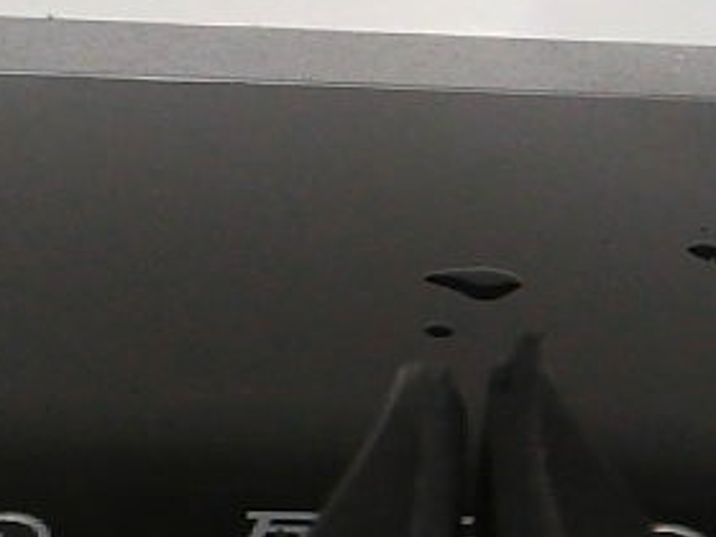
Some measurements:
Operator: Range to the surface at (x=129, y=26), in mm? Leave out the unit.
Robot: 584
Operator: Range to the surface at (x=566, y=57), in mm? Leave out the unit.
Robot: 548
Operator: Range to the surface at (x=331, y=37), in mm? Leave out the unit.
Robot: 578
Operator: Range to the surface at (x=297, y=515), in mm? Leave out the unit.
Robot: 270
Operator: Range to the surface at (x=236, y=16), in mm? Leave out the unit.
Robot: 585
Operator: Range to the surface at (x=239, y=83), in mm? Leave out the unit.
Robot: 513
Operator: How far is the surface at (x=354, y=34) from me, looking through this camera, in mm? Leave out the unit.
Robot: 579
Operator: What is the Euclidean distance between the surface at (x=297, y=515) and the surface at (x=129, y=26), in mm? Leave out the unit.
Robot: 365
